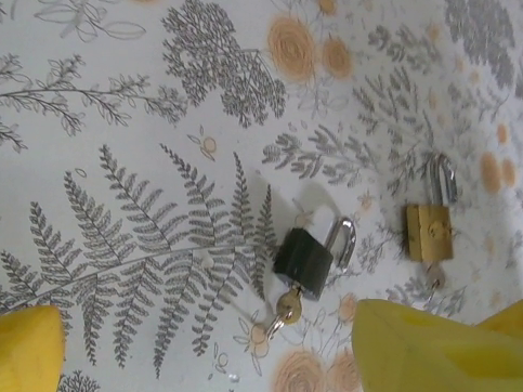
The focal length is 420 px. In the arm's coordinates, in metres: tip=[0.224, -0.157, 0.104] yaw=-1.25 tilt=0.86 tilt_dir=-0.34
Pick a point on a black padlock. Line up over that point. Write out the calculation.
Black padlock: at (303, 262)
Going straight down, the gripper lands at: (75, 292)
Offset right in the image ≈ 0.116 m
Offset up in the image ≈ 0.008 m
Image right, in the arm's axes = (cos(yaw), sin(yaw)) = (cos(-1.25), sin(-1.25)) = (0.315, -0.949)
Image up, in the arm's axes = (-sin(yaw), cos(yaw)) = (0.949, 0.315)
Move = offset right × image right + offset up × image up = 0.116 × (0.315, -0.949) + 0.008 × (0.949, 0.315) = (0.044, -0.108) m
New position = tip + move = (0.224, -0.157) + (0.044, -0.108) = (0.268, -0.265) m
Distance to move = √(0.044² + (-0.108)²) = 0.117 m
Lined up to begin with (within 0.02 m)? 0.117 ≥ 0.02, so no
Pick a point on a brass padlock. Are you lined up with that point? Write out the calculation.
Brass padlock: at (430, 229)
Going straight down, the gripper lands at: (75, 292)
Offset right in the image ≈ 0.239 m
Offset up in the image ≈ 0.026 m
Image right, in the arm's axes = (cos(yaw), sin(yaw)) = (cos(-1.25), sin(-1.25)) = (0.315, -0.949)
Image up, in the arm's axes = (-sin(yaw), cos(yaw)) = (0.949, 0.315)
Move = offset right × image right + offset up × image up = 0.239 × (0.315, -0.949) + 0.026 × (0.949, 0.315) = (0.100, -0.219) m
New position = tip + move = (0.224, -0.157) + (0.100, -0.219) = (0.324, -0.376) m
Distance to move = √(0.100² + (-0.219)²) = 0.241 m
Lined up (within 0.02 m)? 0.241 ≥ 0.02, so no
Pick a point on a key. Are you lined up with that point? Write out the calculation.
Key: at (287, 308)
Going straight down, the gripper lands at: (75, 292)
Offset right in the image ≈ 0.115 m
Offset up in the image ≈ -0.016 m
Image right, in the arm's axes = (cos(yaw), sin(yaw)) = (cos(-1.25), sin(-1.25)) = (0.315, -0.949)
Image up, in the arm's axes = (-sin(yaw), cos(yaw)) = (0.949, 0.315)
Move = offset right × image right + offset up × image up = 0.115 × (0.315, -0.949) + (-0.016) × (0.949, 0.315) = (0.021, -0.114) m
New position = tip + move = (0.224, -0.157) + (0.021, -0.114) = (0.245, -0.271) m
Distance to move = √(0.021² + (-0.114)²) = 0.116 m
Lined up (within 0.02 m)? 0.116 ≥ 0.02, so no
